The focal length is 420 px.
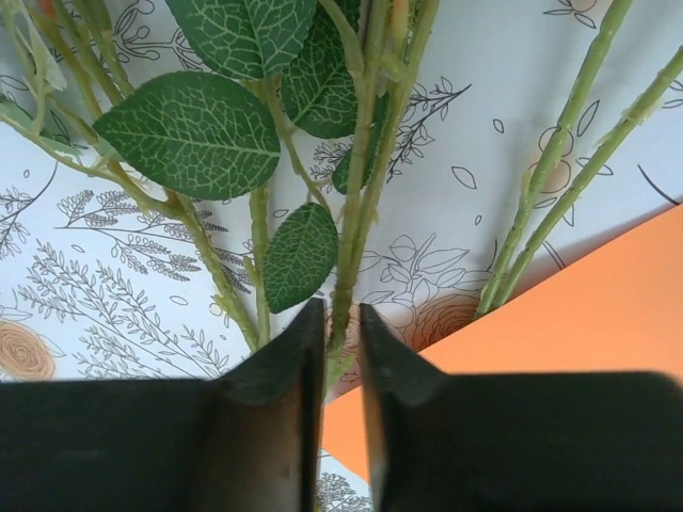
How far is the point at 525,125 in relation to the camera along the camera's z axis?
120 mm

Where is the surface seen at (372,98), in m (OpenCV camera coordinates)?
(0.010, -0.042, 0.112)

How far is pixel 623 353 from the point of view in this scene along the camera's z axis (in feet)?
0.473

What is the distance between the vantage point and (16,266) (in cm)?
18.6

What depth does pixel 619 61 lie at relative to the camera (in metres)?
0.109

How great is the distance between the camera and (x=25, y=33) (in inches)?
5.23

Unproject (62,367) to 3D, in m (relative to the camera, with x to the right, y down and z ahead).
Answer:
(-0.139, 0.056, 0.210)

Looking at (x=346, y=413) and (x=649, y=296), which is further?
(x=346, y=413)

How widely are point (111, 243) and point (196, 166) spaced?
8.6cm

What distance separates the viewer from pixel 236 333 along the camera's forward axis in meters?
0.176

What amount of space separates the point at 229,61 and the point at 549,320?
12.9 cm

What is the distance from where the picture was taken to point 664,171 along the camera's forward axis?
118 mm

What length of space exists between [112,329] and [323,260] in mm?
127

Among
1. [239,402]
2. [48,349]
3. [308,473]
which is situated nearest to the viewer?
[239,402]

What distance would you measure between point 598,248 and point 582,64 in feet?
0.182

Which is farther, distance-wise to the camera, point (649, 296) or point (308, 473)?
point (649, 296)

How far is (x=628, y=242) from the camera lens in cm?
12.8
